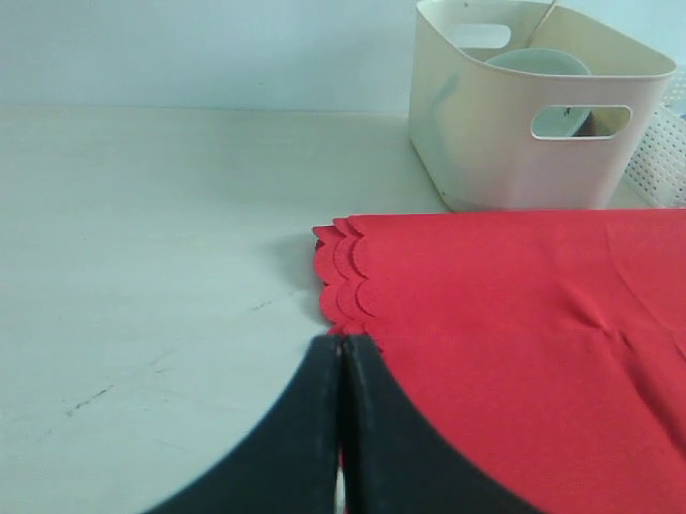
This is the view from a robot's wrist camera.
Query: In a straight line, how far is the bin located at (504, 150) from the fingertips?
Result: Approximately 343 mm
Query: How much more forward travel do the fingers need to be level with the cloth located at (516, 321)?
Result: Approximately 224 mm
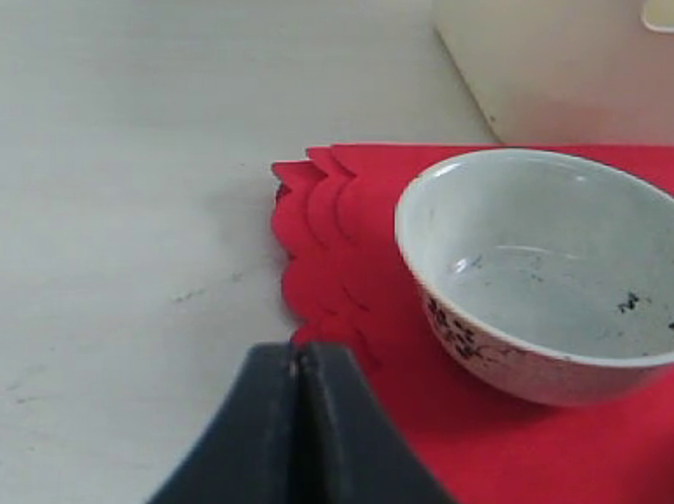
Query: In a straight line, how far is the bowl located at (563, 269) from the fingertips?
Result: Approximately 277 mm
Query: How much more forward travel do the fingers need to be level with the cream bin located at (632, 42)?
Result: Approximately 306 mm
